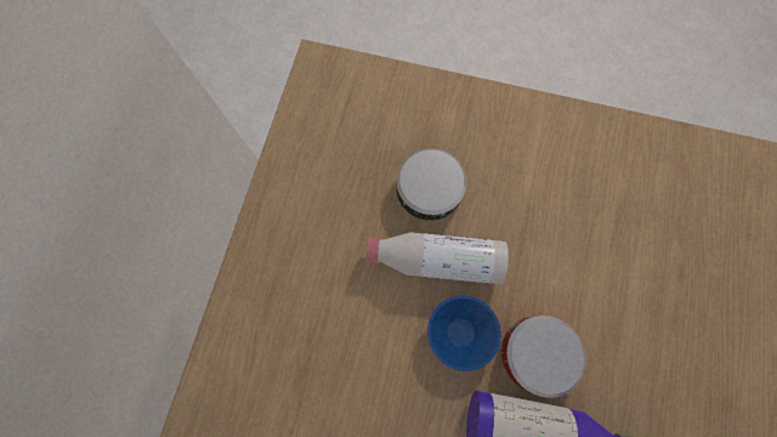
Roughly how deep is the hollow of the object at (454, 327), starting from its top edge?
0.022m

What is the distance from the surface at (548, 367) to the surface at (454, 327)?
0.107m

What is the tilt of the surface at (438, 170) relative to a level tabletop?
0 deg

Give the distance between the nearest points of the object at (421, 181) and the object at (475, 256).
0.023m

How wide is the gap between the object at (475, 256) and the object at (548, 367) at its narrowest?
0.046m

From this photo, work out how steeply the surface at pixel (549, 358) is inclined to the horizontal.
0 deg

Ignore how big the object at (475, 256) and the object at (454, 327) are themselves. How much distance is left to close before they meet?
0.017m

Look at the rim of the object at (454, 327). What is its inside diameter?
0.074m

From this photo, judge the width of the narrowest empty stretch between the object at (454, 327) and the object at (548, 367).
0.007m

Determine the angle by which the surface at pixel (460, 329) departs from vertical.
90 deg

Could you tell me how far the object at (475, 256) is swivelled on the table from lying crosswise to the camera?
6 deg

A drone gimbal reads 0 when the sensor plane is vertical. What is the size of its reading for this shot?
75 deg

